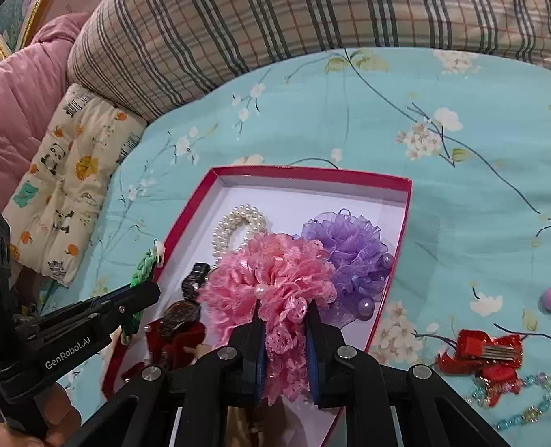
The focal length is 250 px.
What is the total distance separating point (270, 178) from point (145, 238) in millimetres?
194

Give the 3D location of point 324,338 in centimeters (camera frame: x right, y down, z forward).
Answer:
(1.8, 4.1, 8.2)

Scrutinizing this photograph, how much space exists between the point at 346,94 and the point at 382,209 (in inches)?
5.60

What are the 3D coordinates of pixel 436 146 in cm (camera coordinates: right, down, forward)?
(14.6, -7.3, 18.8)

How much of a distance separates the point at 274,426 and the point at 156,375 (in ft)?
0.375

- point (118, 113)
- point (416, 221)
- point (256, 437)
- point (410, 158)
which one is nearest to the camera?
point (256, 437)

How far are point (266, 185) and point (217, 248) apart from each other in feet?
0.259

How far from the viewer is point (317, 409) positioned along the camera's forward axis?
0.126 metres

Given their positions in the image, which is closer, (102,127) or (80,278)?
(80,278)

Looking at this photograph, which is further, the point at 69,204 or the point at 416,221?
the point at 69,204

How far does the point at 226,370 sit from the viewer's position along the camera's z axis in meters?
0.068

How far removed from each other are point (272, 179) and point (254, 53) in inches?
9.40

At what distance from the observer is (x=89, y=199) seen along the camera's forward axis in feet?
1.440

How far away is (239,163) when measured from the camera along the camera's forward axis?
0.282 m

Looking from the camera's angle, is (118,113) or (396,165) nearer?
(396,165)

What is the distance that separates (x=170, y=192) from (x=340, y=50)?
30.0cm

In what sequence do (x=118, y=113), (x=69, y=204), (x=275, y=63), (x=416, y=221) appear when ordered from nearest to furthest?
(x=416, y=221) → (x=275, y=63) → (x=69, y=204) → (x=118, y=113)

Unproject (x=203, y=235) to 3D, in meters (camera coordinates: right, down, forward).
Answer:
(-0.076, 0.012, 0.259)

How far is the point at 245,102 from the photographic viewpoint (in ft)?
1.040

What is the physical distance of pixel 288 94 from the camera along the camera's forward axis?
0.281 m

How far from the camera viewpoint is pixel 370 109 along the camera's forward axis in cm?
22.6

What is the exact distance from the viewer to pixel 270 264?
0.115 m

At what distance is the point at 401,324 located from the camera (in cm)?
14.0
